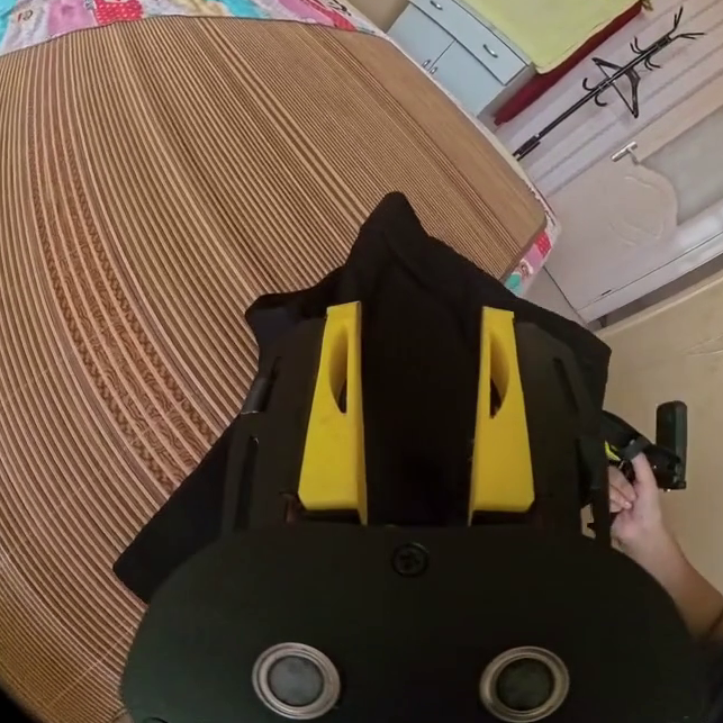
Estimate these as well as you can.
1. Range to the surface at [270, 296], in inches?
8 in
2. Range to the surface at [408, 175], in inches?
14 in
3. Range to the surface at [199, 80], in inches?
9 in
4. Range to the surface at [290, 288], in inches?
8 in
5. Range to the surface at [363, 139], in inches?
13 in
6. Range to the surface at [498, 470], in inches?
3 in
